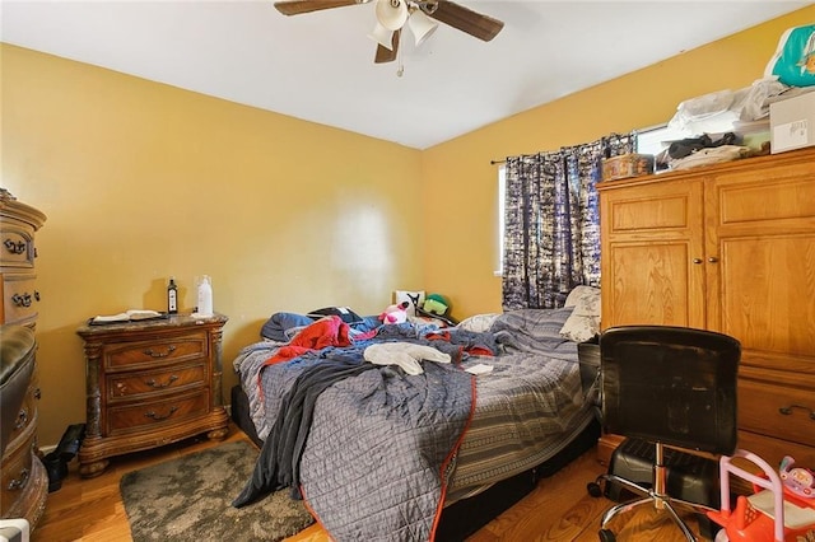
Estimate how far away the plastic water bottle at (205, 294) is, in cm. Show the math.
Edges: (204, 275), (205, 317)
Actual size: about 31.2 cm
Size in pixels = sqrt((205 - 204)^2 + (317 - 275)^2) = 42 px
Focal length: about 370 px
Depth = focal length * actual size / size in pixels = 370 * 31.2 / 42 = 274.9 cm
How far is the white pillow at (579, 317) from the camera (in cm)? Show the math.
Edges: (581, 285), (581, 342)
Actual size: about 40.1 cm
Size in pixels = 342 - 285 = 57 px
Depth = focal length * actual size / size in pixels = 370 * 40.1 / 57 = 260.3 cm
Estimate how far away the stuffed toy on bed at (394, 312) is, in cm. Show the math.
Edges: (379, 316), (409, 307)
Actual size: about 30.8 cm
Size in pixels = sqrt((409 - 379)^2 + (316 - 307)^2) = 31 px
Depth = focal length * actual size / size in pixels = 370 * 30.8 / 31 = 367.6 cm
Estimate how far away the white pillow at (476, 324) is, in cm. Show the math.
Edges: (456, 327), (501, 314)
Actual size: about 40.9 cm
Size in pixels = sqrt((501 - 456)^2 + (327 - 314)^2) = 47 px
Depth = focal length * actual size / size in pixels = 370 * 40.9 / 47 = 322.0 cm
